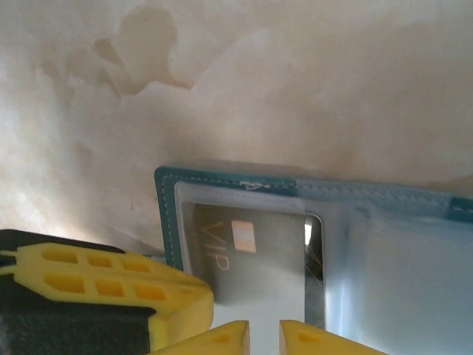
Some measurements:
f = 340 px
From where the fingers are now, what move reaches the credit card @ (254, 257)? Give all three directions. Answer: left: 0.3 centimetres / up: 0.7 centimetres / forward: 2.8 centimetres
